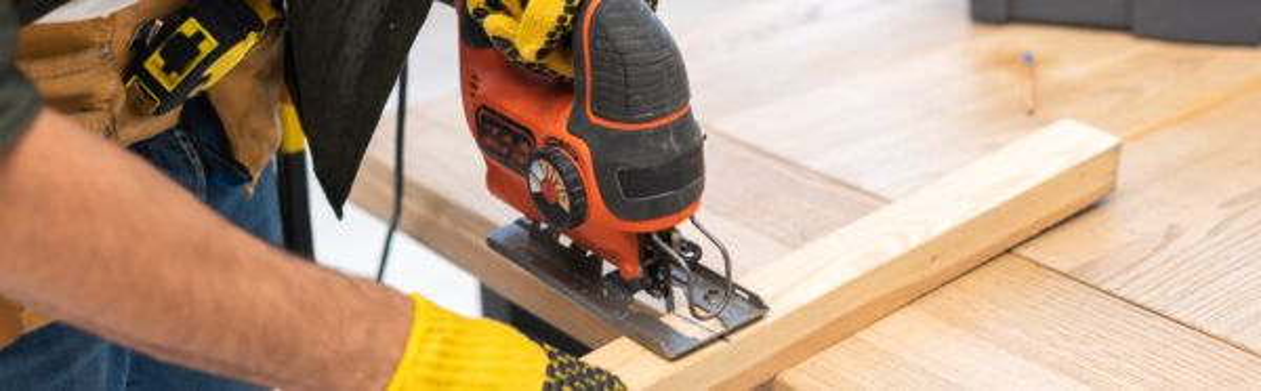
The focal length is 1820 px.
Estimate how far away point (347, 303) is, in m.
0.786
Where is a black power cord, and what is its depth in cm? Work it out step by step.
Position in the image: (398, 173)
Edges: (379, 280), (406, 64)
Size in the image = sqrt((406 - 379)^2 + (280 - 64)^2) = 218 px
Actual size ≈ 14.0 cm
Depth = focal length * actual size / size in the image = 1820 * 14.0 / 218 = 116.9 cm
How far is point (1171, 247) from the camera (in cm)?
100.7
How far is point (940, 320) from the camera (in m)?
0.961
